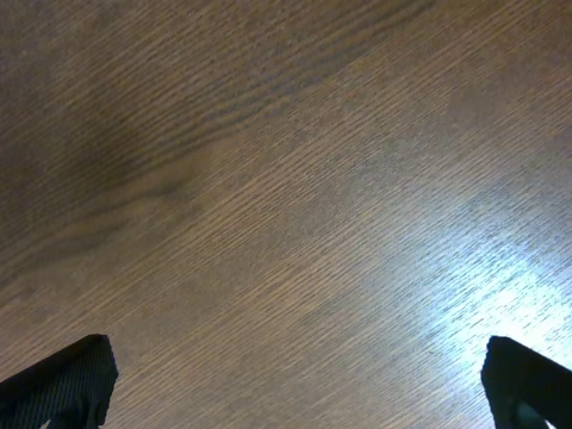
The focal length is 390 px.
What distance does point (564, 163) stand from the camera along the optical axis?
0.21 m

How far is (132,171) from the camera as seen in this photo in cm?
20.4

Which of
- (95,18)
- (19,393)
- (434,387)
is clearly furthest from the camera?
(434,387)

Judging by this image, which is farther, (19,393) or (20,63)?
(20,63)

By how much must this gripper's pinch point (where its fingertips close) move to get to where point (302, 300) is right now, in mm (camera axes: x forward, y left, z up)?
(118, -7, -13)

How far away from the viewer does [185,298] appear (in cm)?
21.1

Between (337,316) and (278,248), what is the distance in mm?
51

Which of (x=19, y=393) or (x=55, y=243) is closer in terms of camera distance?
(x=19, y=393)

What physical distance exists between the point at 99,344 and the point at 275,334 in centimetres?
13.4

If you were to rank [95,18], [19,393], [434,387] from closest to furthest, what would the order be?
1. [19,393]
2. [95,18]
3. [434,387]

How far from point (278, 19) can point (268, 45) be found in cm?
1.4

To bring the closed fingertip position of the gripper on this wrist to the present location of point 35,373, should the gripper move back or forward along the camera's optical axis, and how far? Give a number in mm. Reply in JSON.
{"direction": "back", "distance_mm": 23}

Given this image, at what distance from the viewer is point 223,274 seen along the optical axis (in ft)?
0.69

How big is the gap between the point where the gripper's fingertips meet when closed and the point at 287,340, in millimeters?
125

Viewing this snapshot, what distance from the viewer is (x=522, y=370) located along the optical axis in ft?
0.25

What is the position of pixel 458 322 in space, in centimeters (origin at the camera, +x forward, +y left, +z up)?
(21.8, -9.8, -6.2)

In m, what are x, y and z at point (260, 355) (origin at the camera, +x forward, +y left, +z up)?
(0.215, 0.014, -0.078)

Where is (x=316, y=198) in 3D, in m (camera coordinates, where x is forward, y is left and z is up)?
(0.209, -0.017, 0.009)

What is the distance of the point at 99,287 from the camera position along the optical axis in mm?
208

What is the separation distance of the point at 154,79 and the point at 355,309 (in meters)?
0.16

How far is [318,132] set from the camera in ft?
0.68

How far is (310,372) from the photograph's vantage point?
217mm

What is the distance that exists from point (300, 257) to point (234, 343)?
0.06 meters

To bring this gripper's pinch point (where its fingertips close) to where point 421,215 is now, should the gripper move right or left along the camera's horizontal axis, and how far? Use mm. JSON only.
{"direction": "right", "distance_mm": 73}

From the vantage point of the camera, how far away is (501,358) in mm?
86

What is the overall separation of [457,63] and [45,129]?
22.0 centimetres
